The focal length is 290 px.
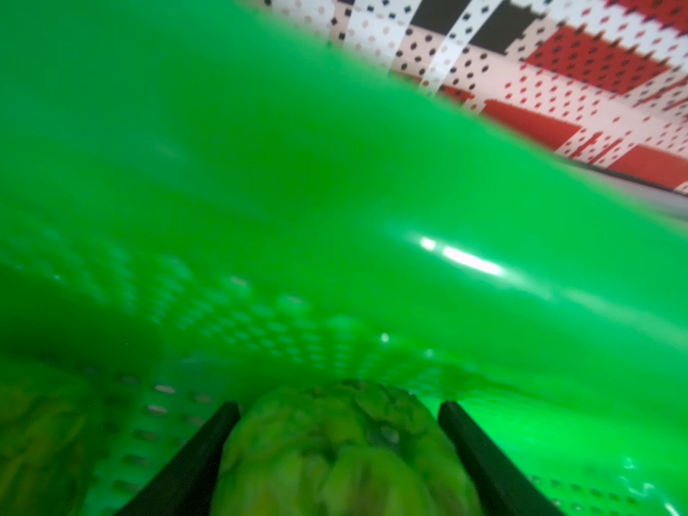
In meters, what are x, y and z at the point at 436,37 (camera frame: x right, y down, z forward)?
(0.045, -0.100, 0.140)

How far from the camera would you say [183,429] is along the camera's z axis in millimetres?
88

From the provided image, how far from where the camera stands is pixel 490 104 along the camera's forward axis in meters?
0.173

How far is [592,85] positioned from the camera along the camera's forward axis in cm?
15.8

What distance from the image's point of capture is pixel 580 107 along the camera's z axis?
0.172 metres

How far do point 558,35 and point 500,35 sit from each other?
0.081ft

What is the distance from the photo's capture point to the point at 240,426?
0.073m

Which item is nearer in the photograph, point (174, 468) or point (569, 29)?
point (174, 468)

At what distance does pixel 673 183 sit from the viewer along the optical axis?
0.746 feet

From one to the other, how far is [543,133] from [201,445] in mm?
238

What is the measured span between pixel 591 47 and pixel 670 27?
0.026 meters

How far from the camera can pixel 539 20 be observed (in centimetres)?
12.9

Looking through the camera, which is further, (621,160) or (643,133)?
(621,160)

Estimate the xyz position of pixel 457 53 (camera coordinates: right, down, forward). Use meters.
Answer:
(0.057, -0.097, 0.147)

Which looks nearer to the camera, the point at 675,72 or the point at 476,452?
the point at 476,452

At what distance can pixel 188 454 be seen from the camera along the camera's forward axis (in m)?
0.071

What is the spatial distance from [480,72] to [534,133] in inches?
2.63

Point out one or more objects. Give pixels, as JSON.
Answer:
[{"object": "bumpy green custard apple", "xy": [345, 446]}]
